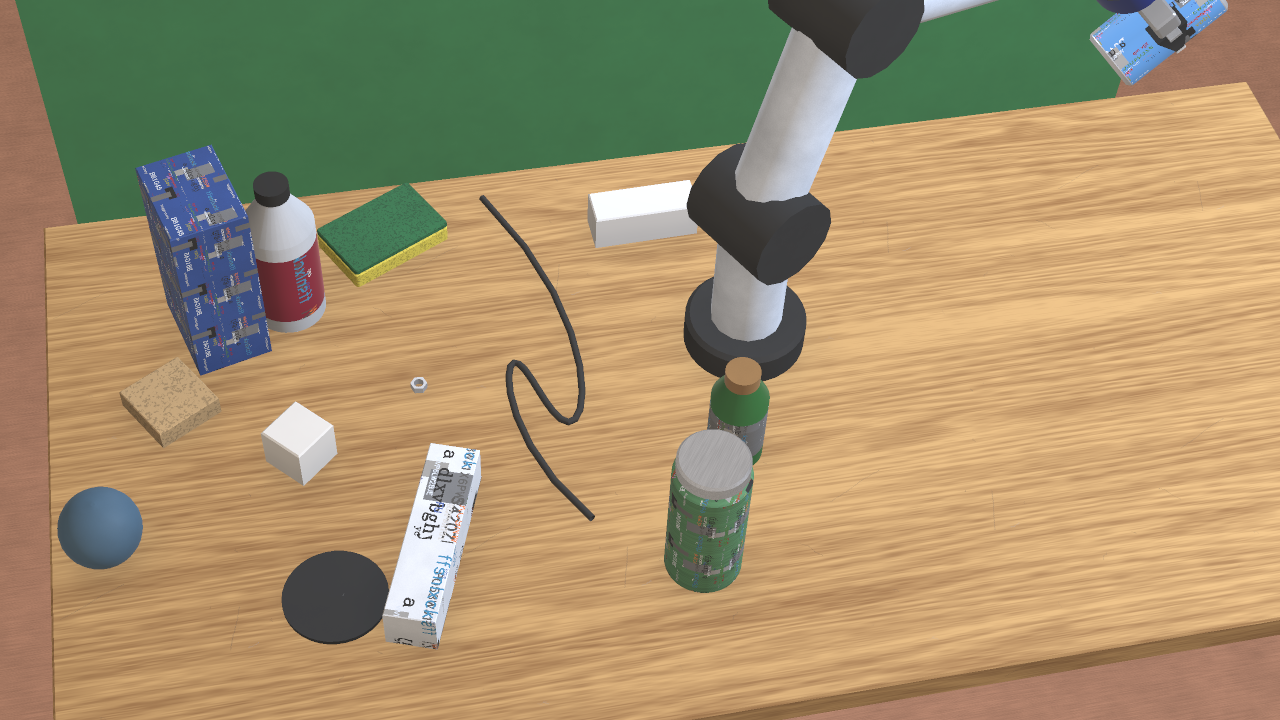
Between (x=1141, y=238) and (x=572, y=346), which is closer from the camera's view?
(x=572, y=346)

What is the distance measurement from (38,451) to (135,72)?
0.908 m

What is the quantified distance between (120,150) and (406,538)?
29.34 inches

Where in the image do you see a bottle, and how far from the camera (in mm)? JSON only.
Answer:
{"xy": [286, 255], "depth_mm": 1650}

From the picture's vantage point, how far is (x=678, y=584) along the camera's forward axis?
1.568m

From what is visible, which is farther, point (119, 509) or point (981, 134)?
point (981, 134)

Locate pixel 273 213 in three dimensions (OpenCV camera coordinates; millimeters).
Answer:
(-312, -125, 1631)

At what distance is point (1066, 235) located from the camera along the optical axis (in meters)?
1.839

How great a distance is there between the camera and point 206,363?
66.31 inches

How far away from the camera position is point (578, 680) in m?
1.516

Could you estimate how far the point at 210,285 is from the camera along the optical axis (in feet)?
5.299

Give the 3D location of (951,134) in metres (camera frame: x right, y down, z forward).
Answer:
(0.312, -0.226, 1.920)

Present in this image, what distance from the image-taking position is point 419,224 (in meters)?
1.784

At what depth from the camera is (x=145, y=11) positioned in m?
1.935

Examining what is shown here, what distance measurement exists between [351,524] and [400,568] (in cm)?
9.4

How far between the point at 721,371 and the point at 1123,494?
36.3 cm

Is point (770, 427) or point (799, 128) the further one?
point (770, 427)

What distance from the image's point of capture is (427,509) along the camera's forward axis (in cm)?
156.3

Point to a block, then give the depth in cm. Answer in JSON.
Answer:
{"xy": [299, 443], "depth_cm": 159.8}
